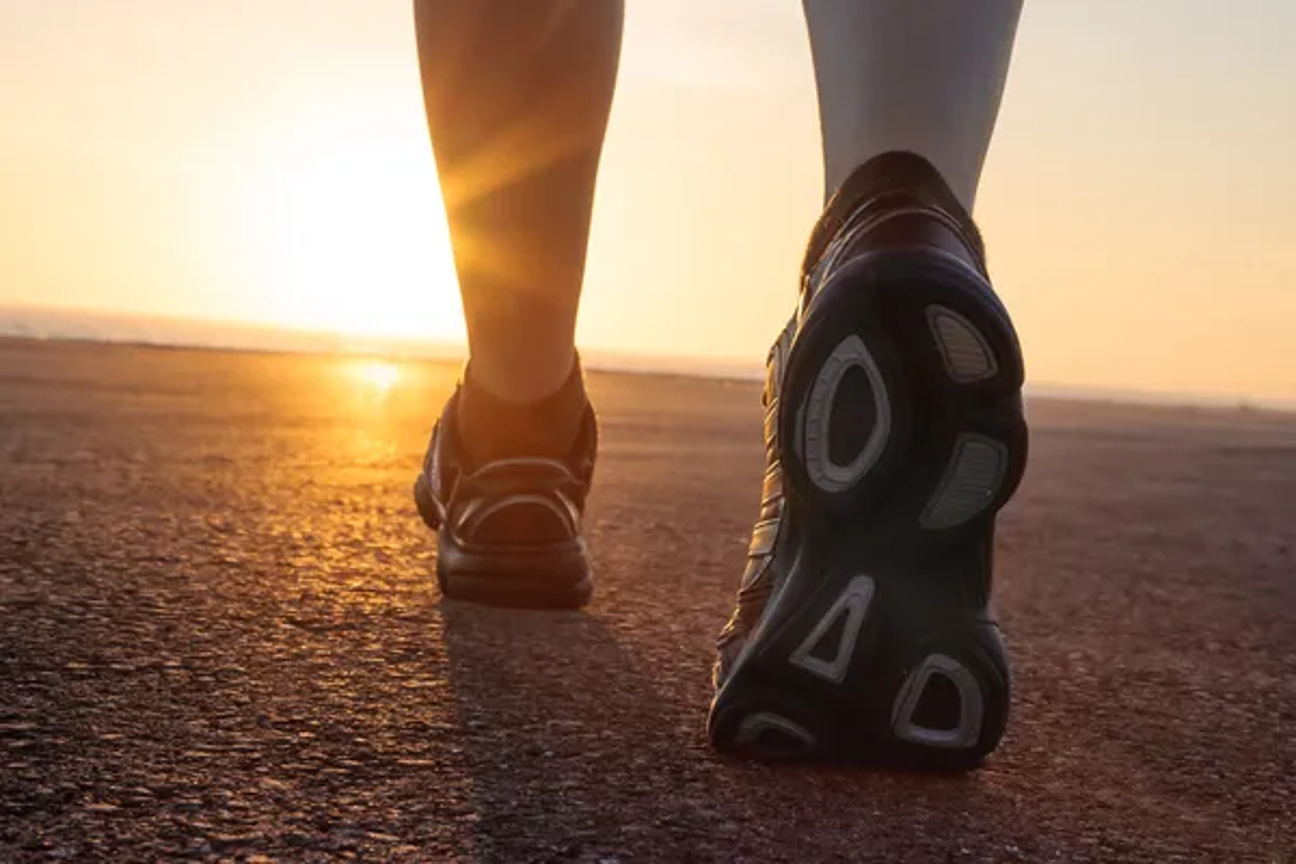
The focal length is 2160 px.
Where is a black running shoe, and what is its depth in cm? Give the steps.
Location: (882, 495)
Edges: (852, 759), (916, 158)
Size in the image = sqrt((916 - 852)^2 + (759 - 158)^2) = 604 px
Real size ≈ 22.0 cm
Distance from the camera = focal length * real size / size in the image = 2160 * 22.0 / 604 = 78.7 cm
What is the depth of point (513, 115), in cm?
110.0
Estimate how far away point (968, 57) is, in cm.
86.0
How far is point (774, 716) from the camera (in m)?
0.80
